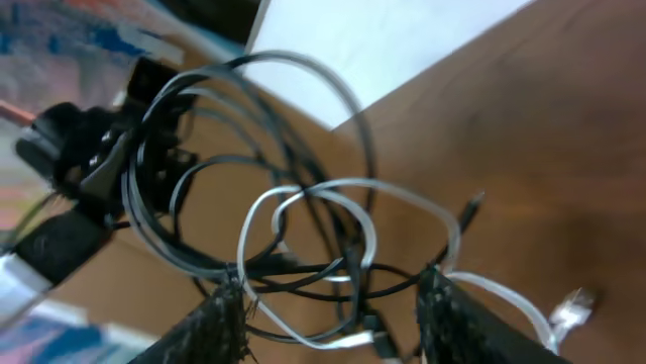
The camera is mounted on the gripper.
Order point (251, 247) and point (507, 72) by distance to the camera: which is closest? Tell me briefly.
Looks like point (507, 72).
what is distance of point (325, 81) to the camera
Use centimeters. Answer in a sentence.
Its depth is about 89.5 centimetres.
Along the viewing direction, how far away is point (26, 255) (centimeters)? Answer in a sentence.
I'd say 29.2 centimetres.
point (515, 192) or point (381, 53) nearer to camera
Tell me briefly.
Closer: point (515, 192)
